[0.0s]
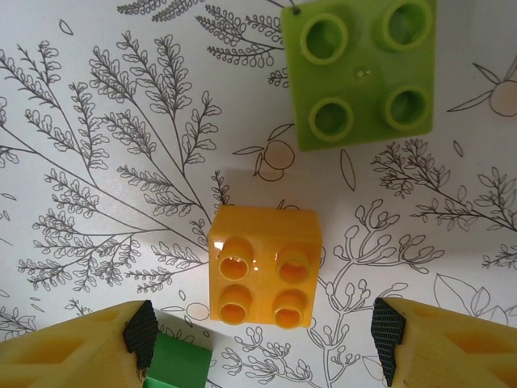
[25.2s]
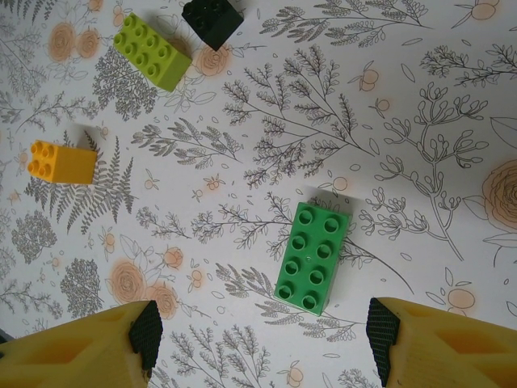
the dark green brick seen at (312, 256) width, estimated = 3.2 cm
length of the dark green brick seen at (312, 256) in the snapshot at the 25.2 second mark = 6.1 cm
